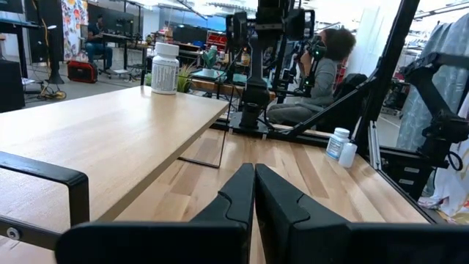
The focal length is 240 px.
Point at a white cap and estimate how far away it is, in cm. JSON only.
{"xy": [165, 48], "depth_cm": 43.4}
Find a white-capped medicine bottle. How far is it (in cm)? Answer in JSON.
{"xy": [165, 67], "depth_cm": 44.1}
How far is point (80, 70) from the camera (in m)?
4.415
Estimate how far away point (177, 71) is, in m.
0.468
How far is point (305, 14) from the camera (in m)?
0.503
